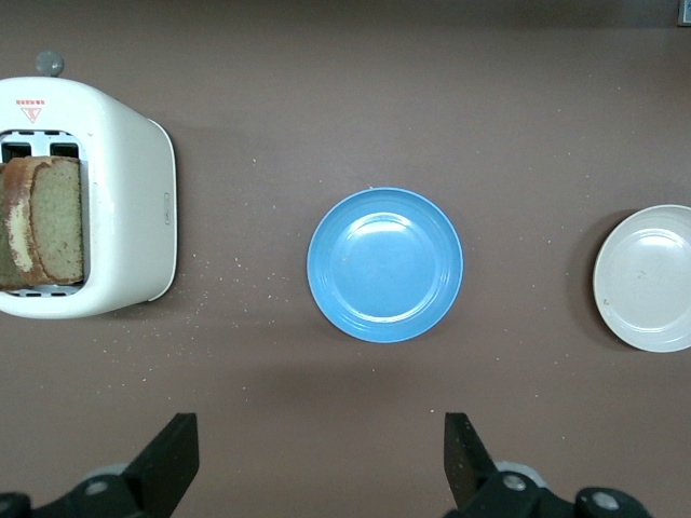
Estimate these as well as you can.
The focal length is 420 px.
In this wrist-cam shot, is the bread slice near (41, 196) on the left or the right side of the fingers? Left.
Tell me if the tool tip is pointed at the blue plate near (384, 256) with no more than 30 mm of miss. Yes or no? No
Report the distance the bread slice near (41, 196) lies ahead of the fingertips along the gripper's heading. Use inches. Close to 6.4 in.
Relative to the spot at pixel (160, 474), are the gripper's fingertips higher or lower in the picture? The gripper's fingertips are higher in the picture.
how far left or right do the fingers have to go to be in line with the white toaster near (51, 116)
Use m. Estimate: 0.255 m left.
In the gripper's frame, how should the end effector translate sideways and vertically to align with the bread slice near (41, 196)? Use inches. It's 8.9 in left and 3.9 in up.
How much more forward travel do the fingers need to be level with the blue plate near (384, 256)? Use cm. The blue plate near (384, 256) is 38.9 cm ahead.
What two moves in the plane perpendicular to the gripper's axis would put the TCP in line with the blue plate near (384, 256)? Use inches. It's 2.2 in right and 1.5 in up in the gripper's frame.
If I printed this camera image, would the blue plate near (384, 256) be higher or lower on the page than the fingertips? In the camera image, the blue plate near (384, 256) appears higher than the fingertips.
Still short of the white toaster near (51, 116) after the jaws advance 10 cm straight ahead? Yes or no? Yes
